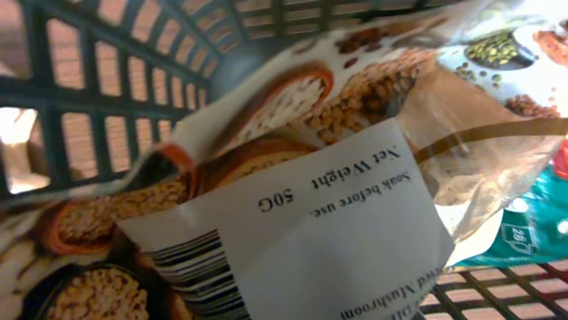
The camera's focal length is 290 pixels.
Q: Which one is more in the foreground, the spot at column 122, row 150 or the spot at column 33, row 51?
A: The spot at column 33, row 51
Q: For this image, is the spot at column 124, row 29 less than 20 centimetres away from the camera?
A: Yes
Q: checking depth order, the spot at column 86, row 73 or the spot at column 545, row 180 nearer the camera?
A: The spot at column 86, row 73
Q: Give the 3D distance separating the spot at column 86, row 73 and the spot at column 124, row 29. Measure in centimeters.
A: 3.5 centimetres
